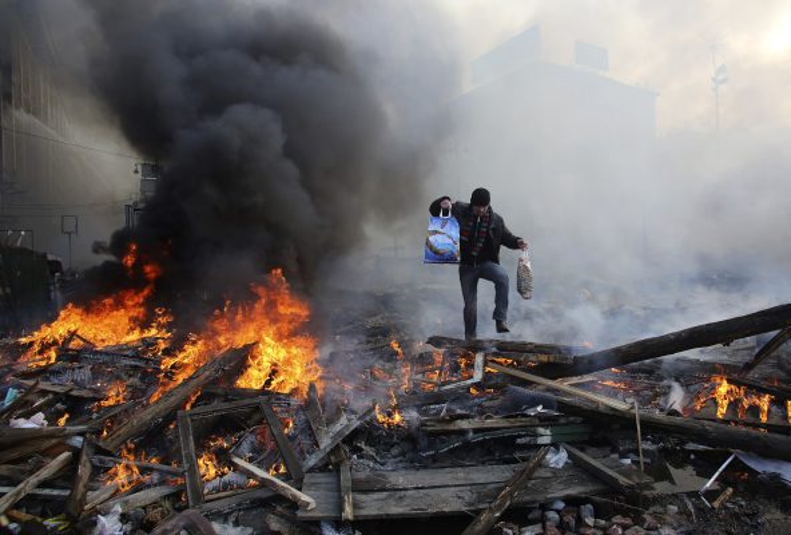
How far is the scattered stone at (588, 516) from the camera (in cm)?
322.8
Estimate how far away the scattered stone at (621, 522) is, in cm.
314.2
